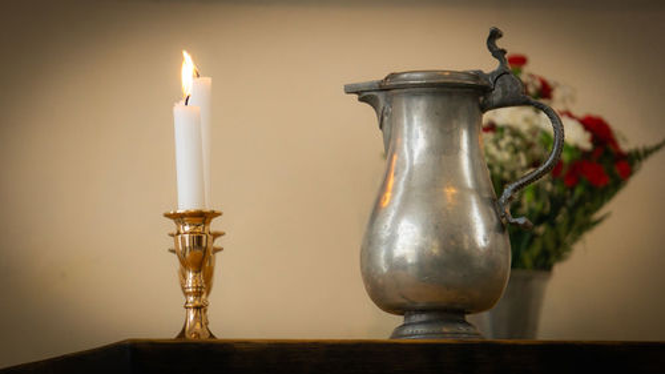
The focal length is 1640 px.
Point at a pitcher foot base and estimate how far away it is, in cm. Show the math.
Location: (435, 326)
Edge pixels: (398, 326), (476, 329)
Apparent span = √((476 − 398)² + (329 − 326)²) = 78 px
Actual span ≈ 6.4 cm
Depth = focal length × actual span ÷ apparent span = 1640 × 6.4 ÷ 78 = 134.6 cm
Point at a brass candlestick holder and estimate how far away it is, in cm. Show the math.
Location: (194, 266)
Edge pixels: (193, 210), (197, 338)
Apparent span = √((197 − 193)² + (338 − 210)²) = 128 px
Actual span ≈ 10.7 cm
Depth = focal length × actual span ÷ apparent span = 1640 × 10.7 ÷ 128 = 137.1 cm
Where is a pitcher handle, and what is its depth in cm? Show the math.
Location: (518, 97)
Edge pixels: (496, 28), (531, 225)
Apparent span = √((531 − 496)² + (225 − 28)²) = 200 px
Actual span ≈ 17.0 cm
Depth = focal length × actual span ÷ apparent span = 1640 × 17.0 ÷ 200 = 139.4 cm
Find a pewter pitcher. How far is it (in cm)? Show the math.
Location: (440, 198)
Edge pixels: (430, 337), (494, 28)
Apparent span = √((494 − 430)² + (337 − 28)²) = 316 px
Actual span ≈ 25.8 cm
Depth = focal length × actual span ÷ apparent span = 1640 × 25.8 ÷ 316 = 133.9 cm
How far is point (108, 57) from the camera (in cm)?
172.7
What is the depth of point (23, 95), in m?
1.705
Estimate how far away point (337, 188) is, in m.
1.759
